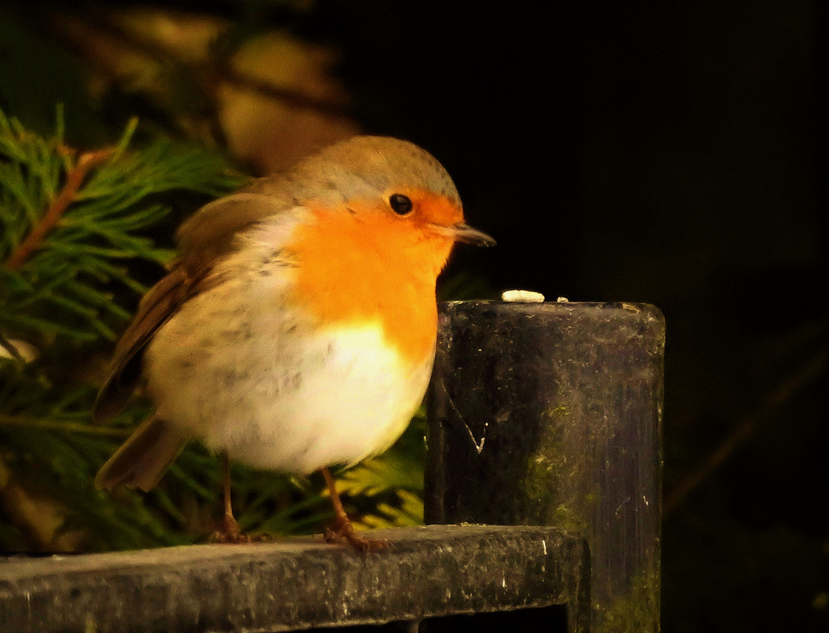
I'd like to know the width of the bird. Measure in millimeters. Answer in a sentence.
Width-wise, the bird comes in at 71 mm.

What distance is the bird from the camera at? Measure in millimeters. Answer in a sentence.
From the viewpoint of this photo, the bird is 403 mm away.

